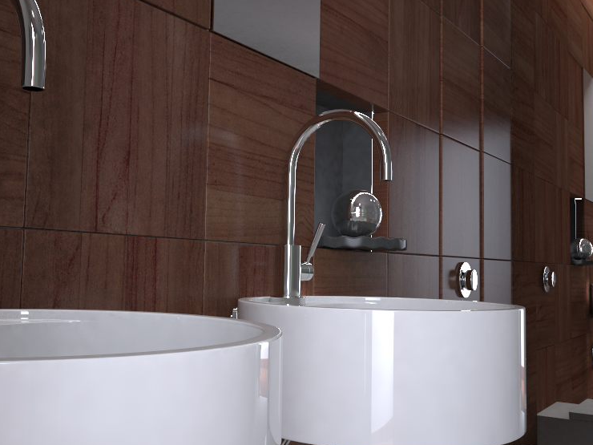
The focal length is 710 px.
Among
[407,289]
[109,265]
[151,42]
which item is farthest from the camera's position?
[407,289]

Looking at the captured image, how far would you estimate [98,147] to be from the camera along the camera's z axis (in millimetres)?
878

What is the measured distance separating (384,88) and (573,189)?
980 millimetres

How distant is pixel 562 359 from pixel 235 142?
1.57 m

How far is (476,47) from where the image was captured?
2122mm

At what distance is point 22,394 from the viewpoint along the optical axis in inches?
13.5

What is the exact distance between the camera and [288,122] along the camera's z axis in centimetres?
125

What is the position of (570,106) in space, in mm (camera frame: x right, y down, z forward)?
(871, -370, 2292)

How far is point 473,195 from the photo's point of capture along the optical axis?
207cm

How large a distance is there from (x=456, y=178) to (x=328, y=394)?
3.94ft

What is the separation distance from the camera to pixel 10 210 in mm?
769

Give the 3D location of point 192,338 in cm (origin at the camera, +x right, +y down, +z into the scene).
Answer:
(-10, 11, 68)

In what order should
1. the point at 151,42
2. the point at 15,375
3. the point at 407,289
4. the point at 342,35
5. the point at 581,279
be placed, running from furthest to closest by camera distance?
the point at 581,279 > the point at 407,289 > the point at 342,35 > the point at 151,42 > the point at 15,375

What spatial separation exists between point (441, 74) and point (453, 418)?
3.97ft

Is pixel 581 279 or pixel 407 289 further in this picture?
pixel 581 279

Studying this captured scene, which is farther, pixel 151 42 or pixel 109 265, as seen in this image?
pixel 151 42

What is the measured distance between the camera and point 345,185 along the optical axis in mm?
1653

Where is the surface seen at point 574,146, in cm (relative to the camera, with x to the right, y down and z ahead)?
(88, -24, 228)

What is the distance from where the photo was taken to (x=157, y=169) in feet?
3.17

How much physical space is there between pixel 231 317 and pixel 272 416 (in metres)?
0.59

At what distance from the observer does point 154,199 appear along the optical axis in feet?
3.15

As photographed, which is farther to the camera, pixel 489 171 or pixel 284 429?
pixel 489 171

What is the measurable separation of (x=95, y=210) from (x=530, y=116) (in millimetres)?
1830
